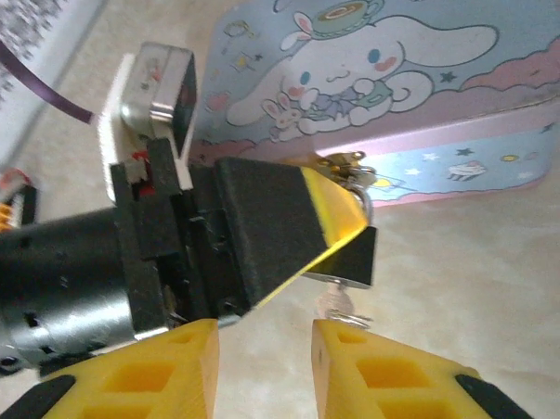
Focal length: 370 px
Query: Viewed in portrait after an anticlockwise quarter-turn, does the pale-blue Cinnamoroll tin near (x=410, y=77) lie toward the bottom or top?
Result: top
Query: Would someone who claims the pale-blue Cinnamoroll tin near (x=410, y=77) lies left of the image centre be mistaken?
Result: yes
